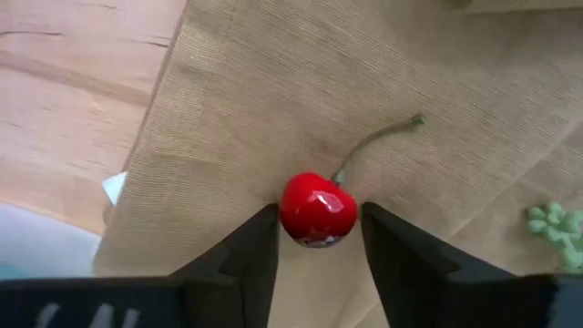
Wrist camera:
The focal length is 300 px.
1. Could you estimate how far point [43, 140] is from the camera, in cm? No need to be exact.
12 cm
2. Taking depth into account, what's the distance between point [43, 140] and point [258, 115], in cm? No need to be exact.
9 cm
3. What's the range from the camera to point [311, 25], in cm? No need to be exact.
8 cm
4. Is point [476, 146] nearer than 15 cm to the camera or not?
yes
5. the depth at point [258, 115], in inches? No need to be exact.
4 in
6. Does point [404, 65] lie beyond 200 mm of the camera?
no
